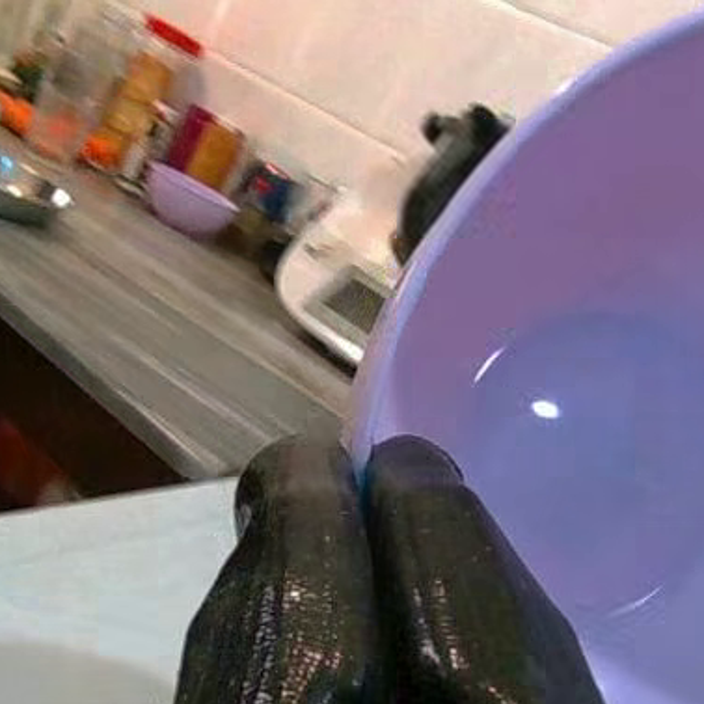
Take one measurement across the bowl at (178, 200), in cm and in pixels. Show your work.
True size ≈ 12.1 cm
Opposite edges: (147, 182), (223, 225)
Size in pixels = √((223 − 147)² + (225 − 182)²) = 87 px
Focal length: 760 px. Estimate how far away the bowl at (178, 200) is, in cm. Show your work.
Distance from the camera = focal length × true size ÷ size in pixels = 760 × 12.1 ÷ 87 = 105.7 cm
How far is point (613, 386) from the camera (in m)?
0.144
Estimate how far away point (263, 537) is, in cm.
7.0
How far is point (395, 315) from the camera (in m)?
0.095
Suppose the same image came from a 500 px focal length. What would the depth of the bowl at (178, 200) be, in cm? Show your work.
Distance from the camera = focal length × true size ÷ size in pixels = 500 × 12.1 ÷ 87 = 69.5 cm
